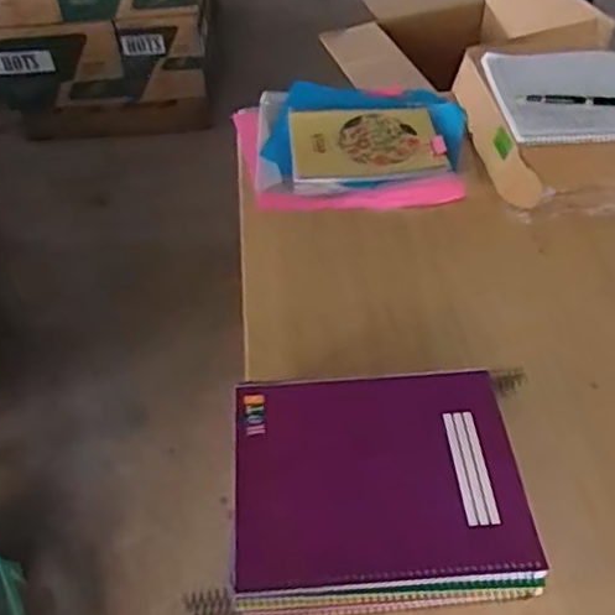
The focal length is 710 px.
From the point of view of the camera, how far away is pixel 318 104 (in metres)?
1.18

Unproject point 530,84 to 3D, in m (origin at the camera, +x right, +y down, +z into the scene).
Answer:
(0.318, -0.318, 1.017)

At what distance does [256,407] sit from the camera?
0.69 metres

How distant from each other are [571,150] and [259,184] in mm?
435

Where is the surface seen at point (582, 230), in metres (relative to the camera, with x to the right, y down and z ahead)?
(0.352, -0.098, 0.918)

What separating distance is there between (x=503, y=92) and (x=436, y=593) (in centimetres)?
70.0

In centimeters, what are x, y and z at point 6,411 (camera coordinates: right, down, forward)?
(-85.7, 29.6, 202.9)

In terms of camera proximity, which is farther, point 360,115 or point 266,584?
point 360,115

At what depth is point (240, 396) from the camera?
0.70 meters

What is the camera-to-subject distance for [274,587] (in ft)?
1.89

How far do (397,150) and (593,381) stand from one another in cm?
46.8

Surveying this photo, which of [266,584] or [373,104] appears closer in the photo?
[266,584]

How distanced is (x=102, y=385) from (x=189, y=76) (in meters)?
1.35

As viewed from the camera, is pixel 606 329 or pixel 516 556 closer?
pixel 516 556

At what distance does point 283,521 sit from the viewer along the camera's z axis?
61.7cm

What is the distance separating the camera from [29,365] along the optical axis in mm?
2080

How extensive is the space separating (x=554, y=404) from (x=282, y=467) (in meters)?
0.30

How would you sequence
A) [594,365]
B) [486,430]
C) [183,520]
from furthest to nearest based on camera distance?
[183,520] > [594,365] > [486,430]

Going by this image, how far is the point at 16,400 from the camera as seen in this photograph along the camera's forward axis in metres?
2.04

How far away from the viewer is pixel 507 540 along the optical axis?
1.944 ft

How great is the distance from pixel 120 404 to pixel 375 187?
126.6 centimetres

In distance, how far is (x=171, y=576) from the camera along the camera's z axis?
68.35 inches

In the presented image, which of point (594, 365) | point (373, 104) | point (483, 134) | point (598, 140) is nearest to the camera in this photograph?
point (594, 365)
